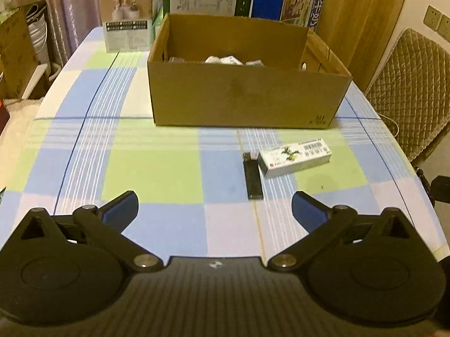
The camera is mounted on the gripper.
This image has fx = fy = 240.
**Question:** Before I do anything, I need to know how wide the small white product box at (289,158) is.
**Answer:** Just about 4.5 cm.

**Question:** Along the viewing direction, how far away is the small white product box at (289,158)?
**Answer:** Approximately 35.2 cm.

